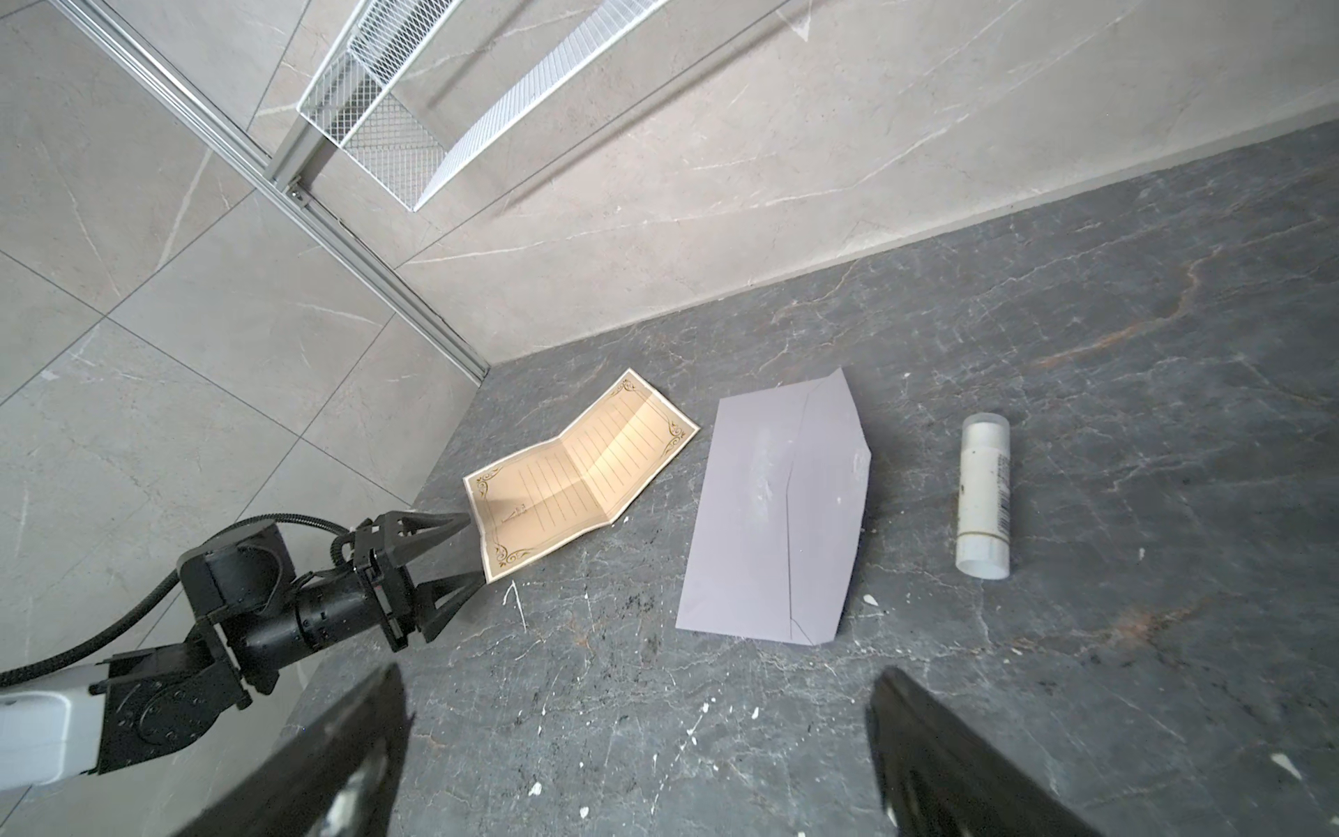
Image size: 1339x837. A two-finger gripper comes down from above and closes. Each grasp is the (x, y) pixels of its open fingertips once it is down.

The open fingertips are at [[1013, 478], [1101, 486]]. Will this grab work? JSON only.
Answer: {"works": false, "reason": "finger_hits_object"}

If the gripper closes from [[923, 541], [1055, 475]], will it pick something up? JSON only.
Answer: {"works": true}

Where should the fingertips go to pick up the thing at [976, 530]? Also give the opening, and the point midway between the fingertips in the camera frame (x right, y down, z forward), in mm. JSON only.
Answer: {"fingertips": [[941, 495], [1032, 501]], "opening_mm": 46, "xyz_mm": [218, 47, 295]}

